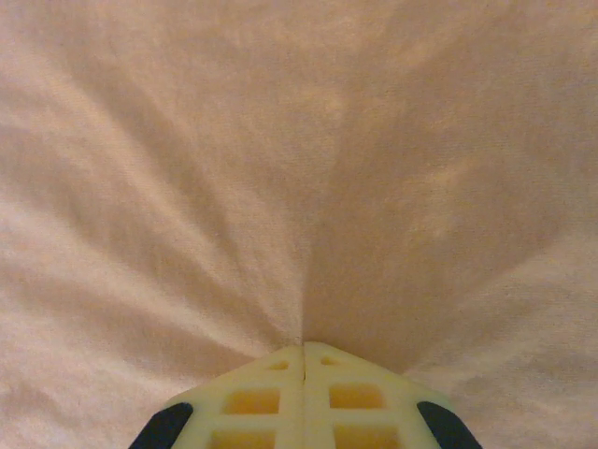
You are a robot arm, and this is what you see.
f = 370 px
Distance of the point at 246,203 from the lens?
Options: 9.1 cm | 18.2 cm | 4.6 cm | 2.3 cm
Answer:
9.1 cm
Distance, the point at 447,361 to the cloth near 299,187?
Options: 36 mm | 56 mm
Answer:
56 mm
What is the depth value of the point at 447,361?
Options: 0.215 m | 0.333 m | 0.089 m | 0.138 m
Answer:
0.089 m
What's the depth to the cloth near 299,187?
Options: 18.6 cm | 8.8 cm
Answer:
8.8 cm
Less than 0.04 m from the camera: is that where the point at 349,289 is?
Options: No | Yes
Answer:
No
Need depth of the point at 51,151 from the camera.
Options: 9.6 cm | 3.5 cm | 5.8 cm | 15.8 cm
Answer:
9.6 cm
